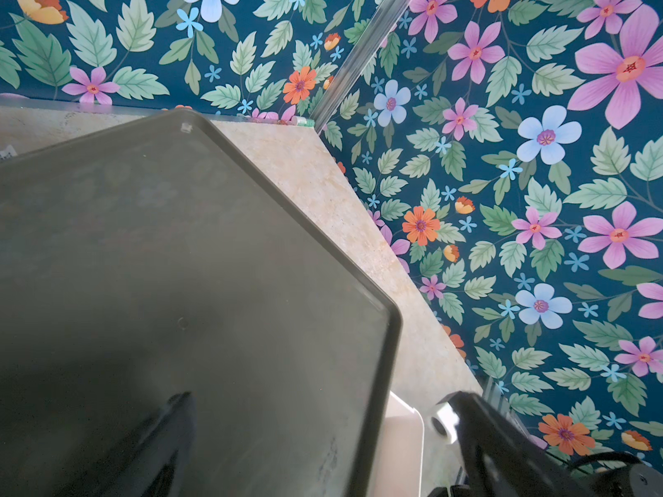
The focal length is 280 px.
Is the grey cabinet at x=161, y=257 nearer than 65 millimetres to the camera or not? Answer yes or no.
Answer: no
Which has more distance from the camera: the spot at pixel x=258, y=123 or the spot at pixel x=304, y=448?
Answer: the spot at pixel x=258, y=123
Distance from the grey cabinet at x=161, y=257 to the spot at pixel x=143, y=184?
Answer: 38 millimetres
